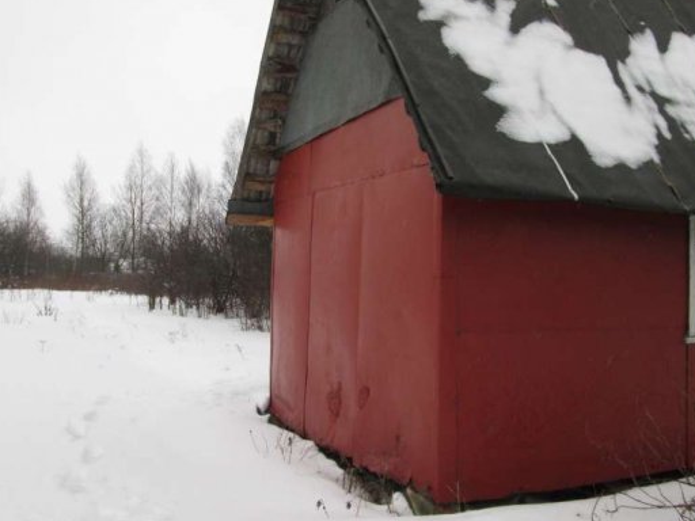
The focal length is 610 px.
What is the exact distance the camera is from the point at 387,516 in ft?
14.9

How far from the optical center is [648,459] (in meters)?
5.09

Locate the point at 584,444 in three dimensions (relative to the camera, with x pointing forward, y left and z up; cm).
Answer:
(478, -188, -146)

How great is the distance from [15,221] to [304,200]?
55.3 metres

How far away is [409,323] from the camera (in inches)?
187

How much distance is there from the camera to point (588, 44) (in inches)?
215

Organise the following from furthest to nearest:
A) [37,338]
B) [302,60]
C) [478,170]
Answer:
[37,338] > [302,60] > [478,170]

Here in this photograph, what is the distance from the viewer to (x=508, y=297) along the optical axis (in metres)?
4.54

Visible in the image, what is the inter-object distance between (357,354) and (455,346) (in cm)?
140

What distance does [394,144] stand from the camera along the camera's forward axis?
513cm

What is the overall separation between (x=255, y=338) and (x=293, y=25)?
31.5ft

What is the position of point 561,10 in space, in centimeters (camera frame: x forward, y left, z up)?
(563, -199, 233)

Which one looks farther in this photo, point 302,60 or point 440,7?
point 302,60

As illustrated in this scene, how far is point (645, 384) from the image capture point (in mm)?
5028

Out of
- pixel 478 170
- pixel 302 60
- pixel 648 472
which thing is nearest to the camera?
pixel 478 170

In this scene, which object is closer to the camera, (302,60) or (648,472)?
(648,472)

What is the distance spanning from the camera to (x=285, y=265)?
25.2 feet

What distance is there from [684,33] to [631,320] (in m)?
3.51

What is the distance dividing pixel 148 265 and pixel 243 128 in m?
17.8

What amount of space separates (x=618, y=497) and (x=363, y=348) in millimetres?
2371

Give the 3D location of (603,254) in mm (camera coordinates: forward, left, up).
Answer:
(4833, -2051, 49)

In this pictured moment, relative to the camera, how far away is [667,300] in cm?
512

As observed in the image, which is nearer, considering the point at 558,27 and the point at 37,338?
the point at 558,27
